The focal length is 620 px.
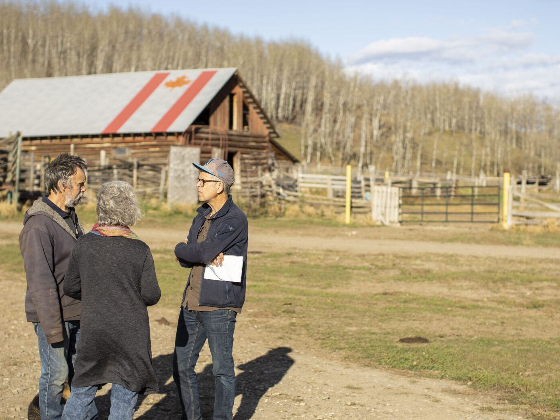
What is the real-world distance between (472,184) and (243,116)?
85.9 feet

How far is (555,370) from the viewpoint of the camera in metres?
6.34

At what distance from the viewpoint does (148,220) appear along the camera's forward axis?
22.0 meters

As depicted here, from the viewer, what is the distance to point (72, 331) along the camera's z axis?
4207 mm

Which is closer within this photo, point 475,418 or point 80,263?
point 80,263

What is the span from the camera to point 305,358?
687cm

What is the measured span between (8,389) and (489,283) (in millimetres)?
8661

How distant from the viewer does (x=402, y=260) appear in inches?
561

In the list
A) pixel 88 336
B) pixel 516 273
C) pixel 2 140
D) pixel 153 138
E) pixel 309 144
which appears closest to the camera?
pixel 88 336

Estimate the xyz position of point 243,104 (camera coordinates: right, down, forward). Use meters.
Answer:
(-2.00, -5.74, 34.08)

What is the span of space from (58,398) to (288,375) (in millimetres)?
2590

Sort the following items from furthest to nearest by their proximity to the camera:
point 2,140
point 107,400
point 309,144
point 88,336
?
point 309,144
point 2,140
point 107,400
point 88,336

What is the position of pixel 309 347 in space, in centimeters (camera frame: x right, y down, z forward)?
(34, 161, 731)

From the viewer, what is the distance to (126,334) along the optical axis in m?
3.74

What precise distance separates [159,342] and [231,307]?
3.40 meters

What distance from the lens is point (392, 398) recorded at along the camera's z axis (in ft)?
18.3

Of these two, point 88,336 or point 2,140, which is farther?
point 2,140

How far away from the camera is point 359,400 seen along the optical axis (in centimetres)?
547

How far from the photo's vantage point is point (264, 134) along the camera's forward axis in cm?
3499

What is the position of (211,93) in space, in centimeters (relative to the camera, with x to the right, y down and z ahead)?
(-340, -581, 3106)

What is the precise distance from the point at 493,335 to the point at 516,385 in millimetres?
2002

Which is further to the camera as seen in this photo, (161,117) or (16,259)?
(161,117)

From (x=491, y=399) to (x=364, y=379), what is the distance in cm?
121
